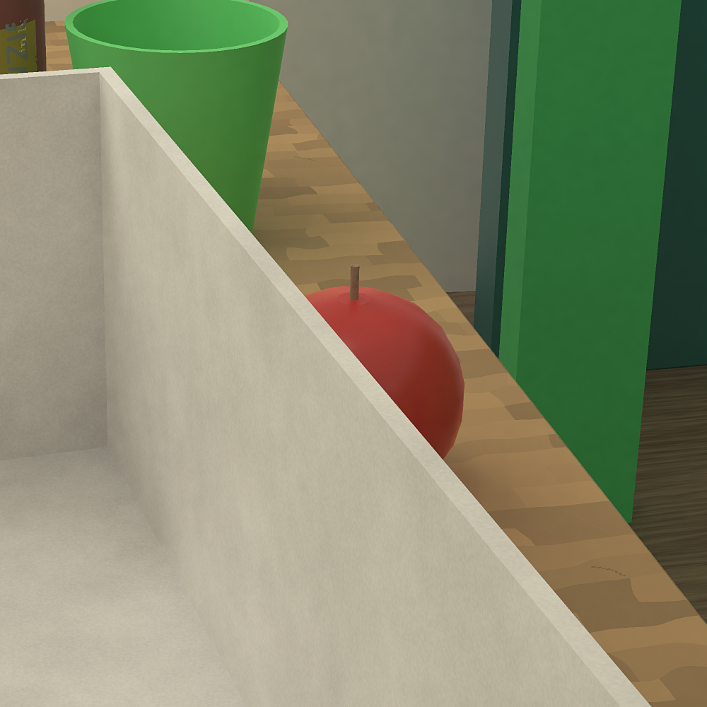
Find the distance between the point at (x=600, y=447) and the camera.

2.27 m

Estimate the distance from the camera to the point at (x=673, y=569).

2.24 m

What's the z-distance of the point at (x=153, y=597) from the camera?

0.55 m

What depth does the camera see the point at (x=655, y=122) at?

2.13 m

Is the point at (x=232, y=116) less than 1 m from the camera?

yep

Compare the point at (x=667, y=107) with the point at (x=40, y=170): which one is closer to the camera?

the point at (x=40, y=170)

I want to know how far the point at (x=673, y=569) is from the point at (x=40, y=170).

1.73 m

